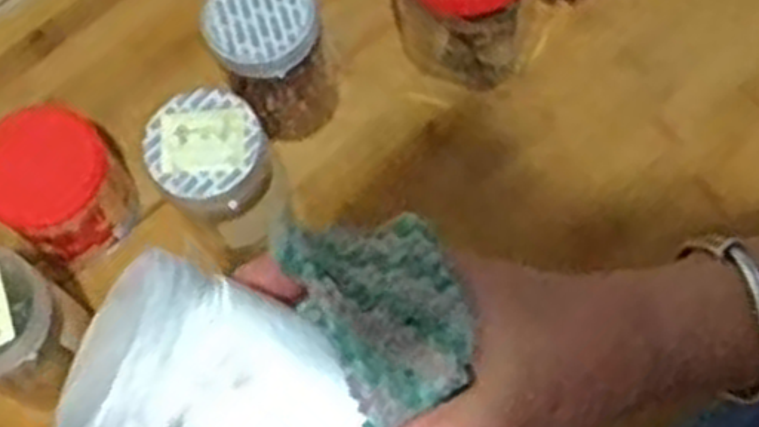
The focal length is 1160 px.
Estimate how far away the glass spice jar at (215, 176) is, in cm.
60.1
